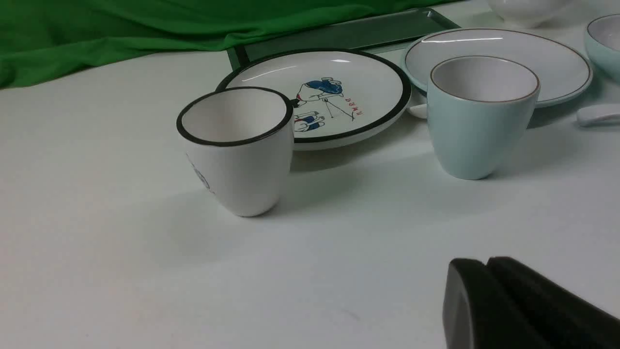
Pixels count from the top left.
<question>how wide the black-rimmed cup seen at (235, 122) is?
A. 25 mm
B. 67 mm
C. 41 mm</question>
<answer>B.</answer>
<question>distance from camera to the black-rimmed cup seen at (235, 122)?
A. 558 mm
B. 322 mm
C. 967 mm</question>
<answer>B.</answer>
